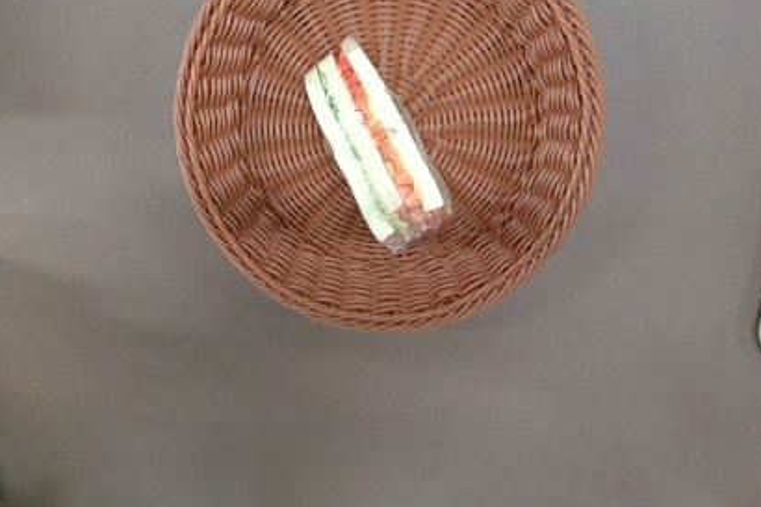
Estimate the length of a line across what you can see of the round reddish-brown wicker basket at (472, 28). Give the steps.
Physical size ≈ 29.0 cm
Edges: (175, 112), (602, 112)
Size in the image = 602 - 175 = 427 px
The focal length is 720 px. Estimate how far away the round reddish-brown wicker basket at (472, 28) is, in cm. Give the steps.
Distance from the camera = focal length · physical size / size in the image = 720 · 29.0 / 427 = 48.9 cm
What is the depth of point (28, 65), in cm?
54.1
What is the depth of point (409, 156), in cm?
44.7
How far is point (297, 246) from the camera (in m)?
0.56
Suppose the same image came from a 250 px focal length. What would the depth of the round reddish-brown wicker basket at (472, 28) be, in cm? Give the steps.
Distance from the camera = focal length · physical size / size in the image = 250 · 29.0 / 427 = 17.0 cm
